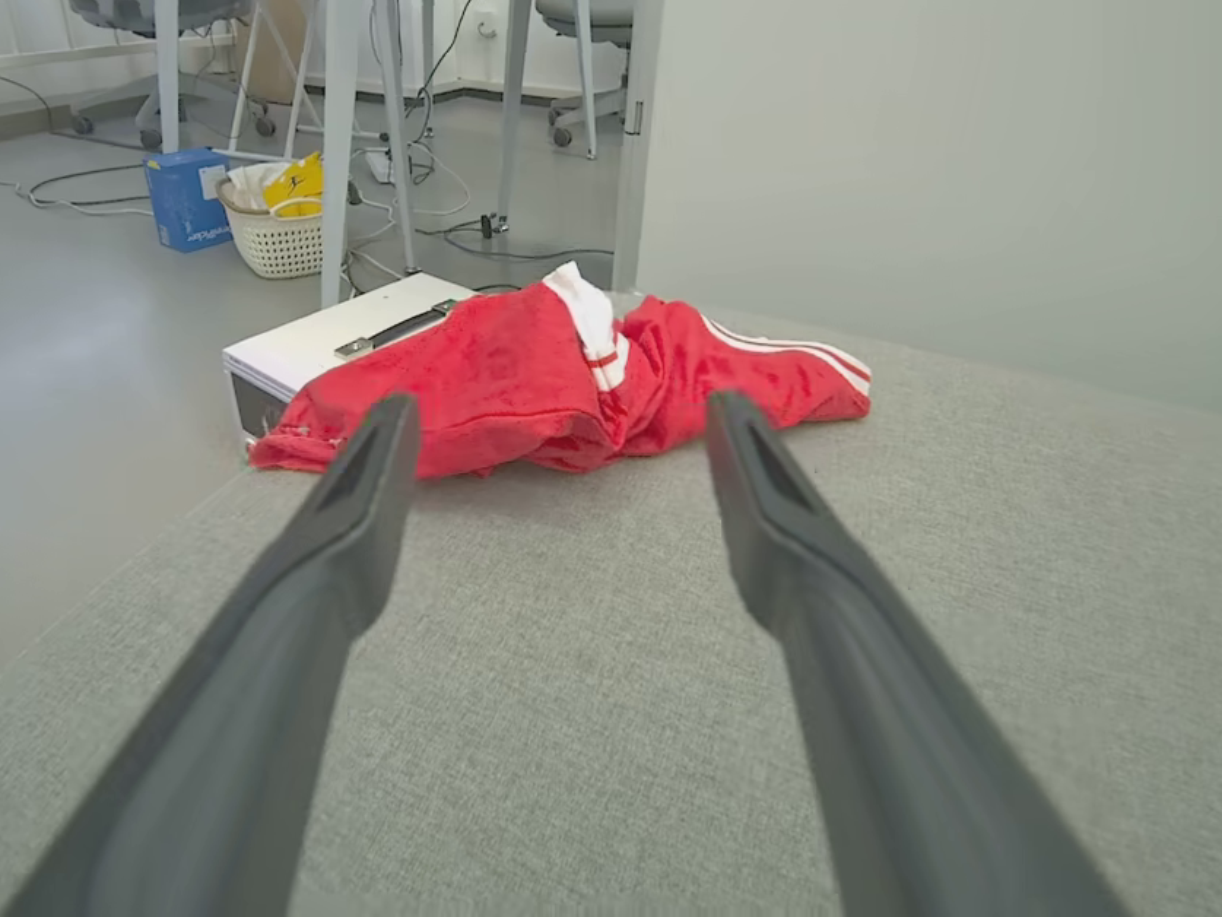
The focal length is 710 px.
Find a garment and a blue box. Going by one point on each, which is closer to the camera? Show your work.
Garment: pixel (556, 386), depth ≈ 29.9 cm
Blue box: pixel (187, 210), depth ≈ 158.3 cm
Comparison: 29.9 < 158.3
Answer: garment
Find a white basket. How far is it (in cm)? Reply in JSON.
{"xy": [278, 243], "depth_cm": 143.3}
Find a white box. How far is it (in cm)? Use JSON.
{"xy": [283, 357], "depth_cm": 85.4}
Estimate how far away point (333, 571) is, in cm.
7.5
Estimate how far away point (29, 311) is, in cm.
141.1
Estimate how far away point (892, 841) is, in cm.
5.3
